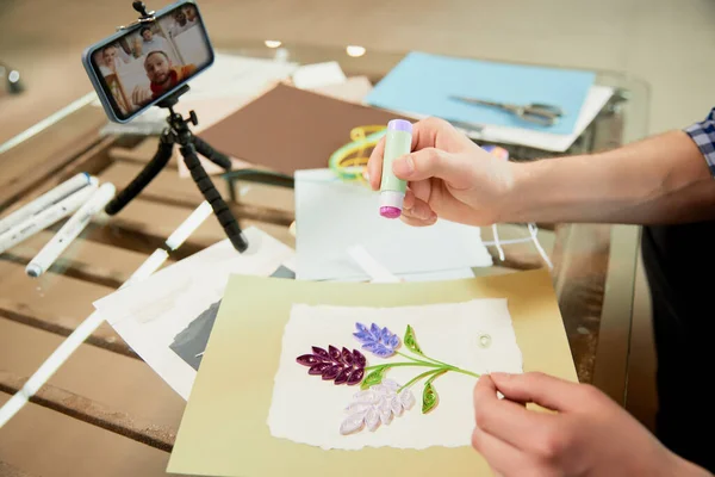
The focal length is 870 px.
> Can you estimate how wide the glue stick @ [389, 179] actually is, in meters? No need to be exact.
0.03m
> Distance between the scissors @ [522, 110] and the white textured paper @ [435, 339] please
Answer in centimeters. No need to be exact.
39cm
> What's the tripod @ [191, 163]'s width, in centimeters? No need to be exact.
12cm
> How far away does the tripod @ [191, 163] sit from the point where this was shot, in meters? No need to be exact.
0.87m
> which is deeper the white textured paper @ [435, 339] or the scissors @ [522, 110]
the scissors
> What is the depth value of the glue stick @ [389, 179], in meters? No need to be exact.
0.77m
